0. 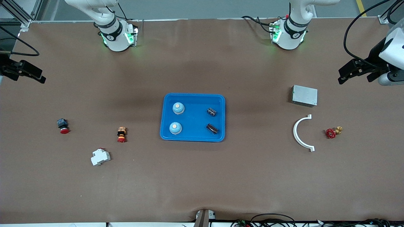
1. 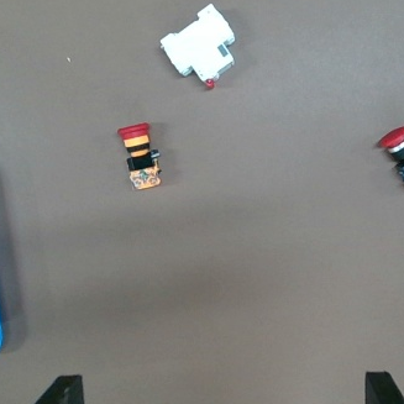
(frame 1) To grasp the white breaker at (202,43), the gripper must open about 78 mm.
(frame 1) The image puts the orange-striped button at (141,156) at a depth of 573 mm.
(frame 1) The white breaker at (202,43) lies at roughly 546 mm from the camera.
